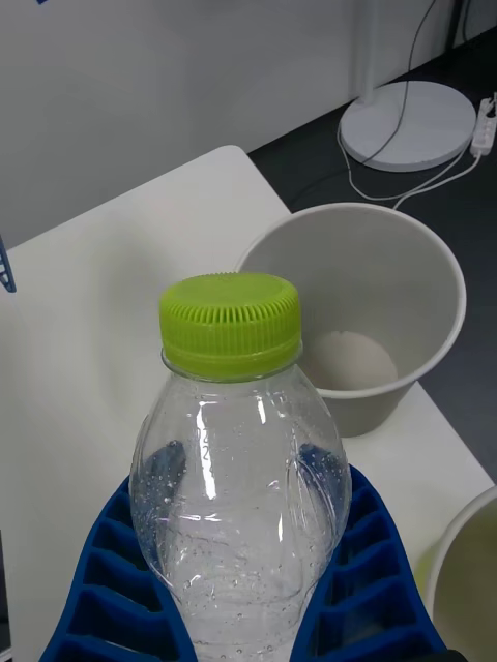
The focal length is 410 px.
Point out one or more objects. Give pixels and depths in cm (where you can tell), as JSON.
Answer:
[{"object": "gray bin", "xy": [415, 299], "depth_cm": 43.3}, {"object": "bottle", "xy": [238, 498]}]

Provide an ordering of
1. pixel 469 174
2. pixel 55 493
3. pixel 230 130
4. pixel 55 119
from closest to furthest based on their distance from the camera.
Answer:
pixel 55 493
pixel 55 119
pixel 469 174
pixel 230 130

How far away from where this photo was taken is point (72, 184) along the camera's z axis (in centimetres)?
164.9

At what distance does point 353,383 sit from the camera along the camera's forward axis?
0.557 metres

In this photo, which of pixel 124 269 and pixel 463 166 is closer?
pixel 124 269

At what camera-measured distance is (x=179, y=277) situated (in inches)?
27.92

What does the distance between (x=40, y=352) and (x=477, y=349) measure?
124.4 centimetres

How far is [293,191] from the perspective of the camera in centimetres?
178.1

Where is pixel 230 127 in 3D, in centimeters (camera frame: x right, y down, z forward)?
(-6.1, -91.2, 178.4)

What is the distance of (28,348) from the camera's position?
69.7cm

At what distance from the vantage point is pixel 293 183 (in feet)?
5.924

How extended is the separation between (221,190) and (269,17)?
1.154 meters

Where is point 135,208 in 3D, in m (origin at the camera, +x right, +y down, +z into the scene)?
(-0.220, -0.254, 0.817)

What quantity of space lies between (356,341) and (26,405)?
519 millimetres

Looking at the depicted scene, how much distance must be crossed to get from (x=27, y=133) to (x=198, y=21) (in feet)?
2.363

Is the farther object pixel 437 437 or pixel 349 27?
pixel 349 27

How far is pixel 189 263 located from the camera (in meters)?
0.720

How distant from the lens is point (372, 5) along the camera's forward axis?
5.280ft
